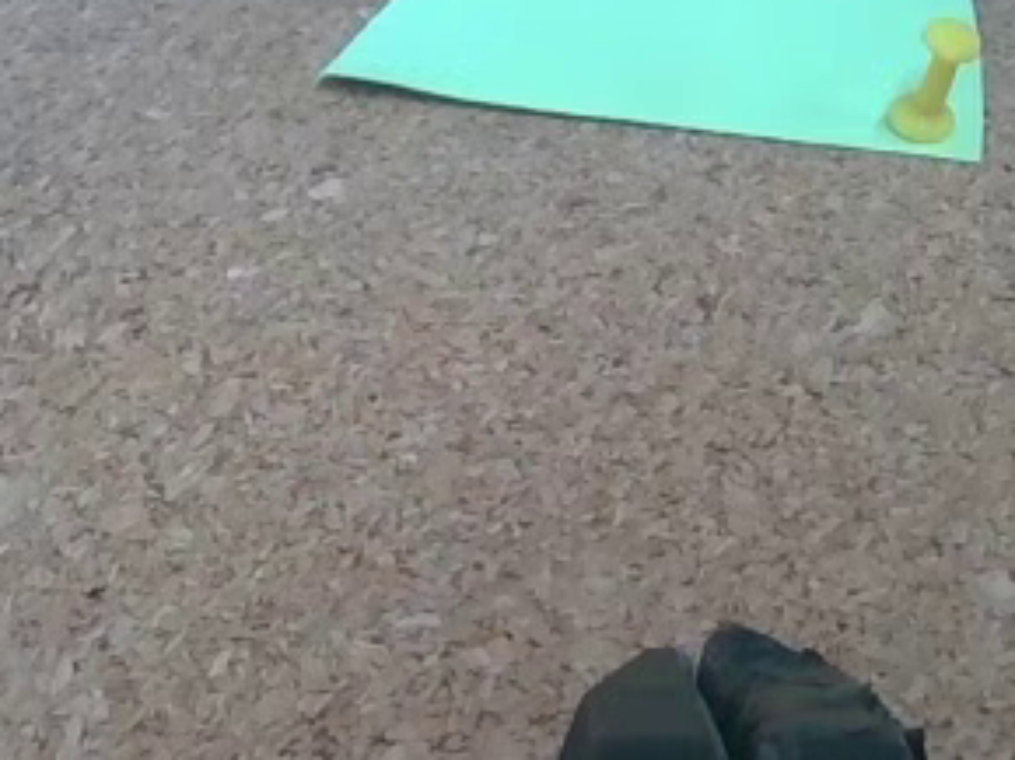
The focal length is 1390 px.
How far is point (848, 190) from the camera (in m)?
0.153
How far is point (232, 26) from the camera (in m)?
0.173
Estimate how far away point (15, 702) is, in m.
0.105
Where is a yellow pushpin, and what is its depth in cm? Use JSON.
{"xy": [936, 78], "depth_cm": 15.9}
